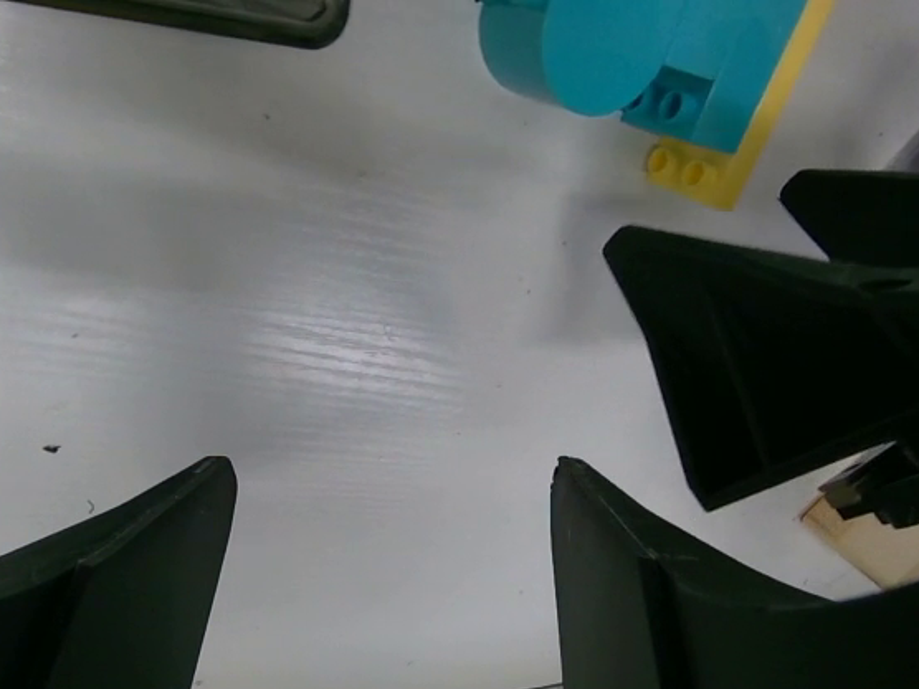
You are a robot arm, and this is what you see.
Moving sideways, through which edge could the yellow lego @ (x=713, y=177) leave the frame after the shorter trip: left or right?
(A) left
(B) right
(B)
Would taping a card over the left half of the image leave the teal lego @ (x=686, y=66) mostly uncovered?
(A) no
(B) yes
(B)
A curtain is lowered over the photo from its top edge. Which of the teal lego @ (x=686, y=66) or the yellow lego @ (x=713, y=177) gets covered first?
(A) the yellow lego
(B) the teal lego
(B)
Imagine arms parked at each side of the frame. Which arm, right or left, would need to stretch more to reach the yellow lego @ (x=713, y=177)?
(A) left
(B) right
(A)
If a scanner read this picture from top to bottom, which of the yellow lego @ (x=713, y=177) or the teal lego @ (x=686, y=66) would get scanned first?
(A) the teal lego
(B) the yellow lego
(A)
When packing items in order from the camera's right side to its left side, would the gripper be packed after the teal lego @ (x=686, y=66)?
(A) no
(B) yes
(B)
